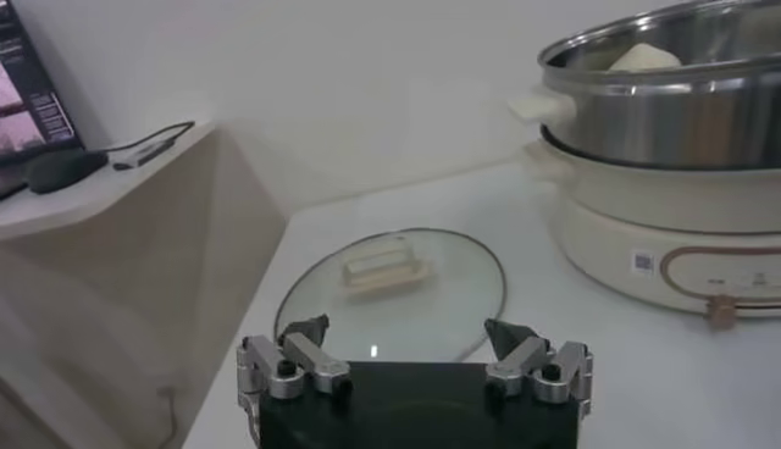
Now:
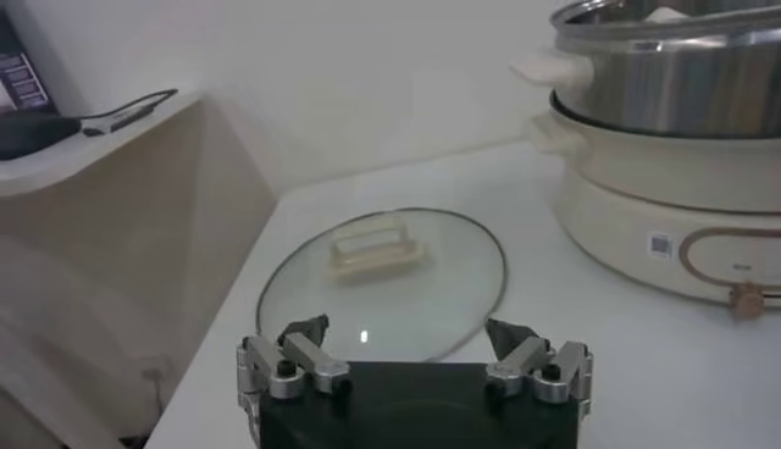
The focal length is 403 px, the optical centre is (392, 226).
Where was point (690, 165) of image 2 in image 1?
[663, 192]
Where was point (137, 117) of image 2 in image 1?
[160, 151]
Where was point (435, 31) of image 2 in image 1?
[433, 61]
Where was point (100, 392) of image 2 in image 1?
[116, 409]
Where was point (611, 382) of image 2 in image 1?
[602, 388]
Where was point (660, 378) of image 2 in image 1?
[646, 384]
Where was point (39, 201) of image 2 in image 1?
[62, 227]
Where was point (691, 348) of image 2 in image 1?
[673, 356]
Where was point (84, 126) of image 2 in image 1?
[112, 160]
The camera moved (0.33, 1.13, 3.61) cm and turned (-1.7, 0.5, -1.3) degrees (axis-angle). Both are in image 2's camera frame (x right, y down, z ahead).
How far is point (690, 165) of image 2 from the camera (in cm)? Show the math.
Match in image 1: (663, 192)
Lens distortion: small
Corrected for the turn = (663, 192) rotated by (1.7, -0.5, 1.3) degrees = (659, 186)
Shift in x = 659 − 690 = -31 px
Pixels from centre = 659 − 392 = 267 px
Depth = (focal length × move right − pixels from centre × move ahead) ÷ shift = (403 × 0.33 − 267 × 3.61) ÷ (-31) = (132.99 − 963.87) ÷ (-31) = -830.88 ÷ (-31) = 26.8 cm
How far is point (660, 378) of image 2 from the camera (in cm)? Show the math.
Match in image 1: (646, 384)
Lens distortion: small
Corrected for the turn = (646, 384) rotated by (1.7, -0.5, 1.3) degrees = (635, 375)
Shift in x = 635 − 660 = -25 px
Pixels from centre = 635 − 392 = 243 px
Depth = (focal length × move right − pixels from centre × move ahead) ÷ shift = (403 × 0.33 − 243 × 3.61) ÷ (-25) = (132.99 − 877.23) ÷ (-25) = -744.24 ÷ (-25) = 29.8 cm
